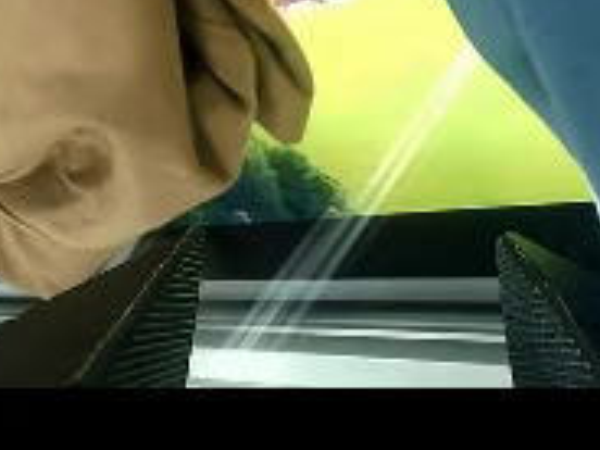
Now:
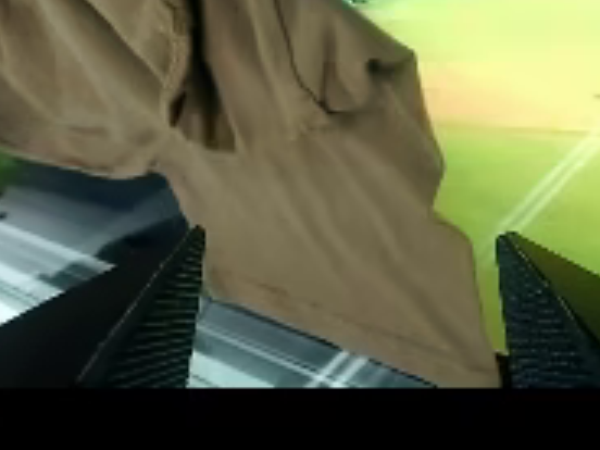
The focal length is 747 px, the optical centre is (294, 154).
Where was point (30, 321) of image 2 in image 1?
on the gripper
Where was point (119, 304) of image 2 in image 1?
on the gripper
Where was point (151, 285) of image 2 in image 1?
on the gripper
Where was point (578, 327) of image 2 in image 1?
on the gripper
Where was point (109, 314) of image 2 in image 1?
on the gripper
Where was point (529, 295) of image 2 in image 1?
on the gripper
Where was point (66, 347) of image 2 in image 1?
on the gripper
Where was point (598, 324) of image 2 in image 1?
on the gripper
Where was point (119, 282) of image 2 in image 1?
on the gripper
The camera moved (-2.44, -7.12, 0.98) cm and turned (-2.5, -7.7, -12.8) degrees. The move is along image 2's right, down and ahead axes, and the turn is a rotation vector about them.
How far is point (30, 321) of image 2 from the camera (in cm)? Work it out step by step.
Match in image 1: it moves with the camera, so can't triangulate
Estimated depth: about 12.3 cm
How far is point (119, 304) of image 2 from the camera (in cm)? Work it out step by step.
Match in image 1: it moves with the camera, so can't triangulate
Estimated depth: about 13.5 cm
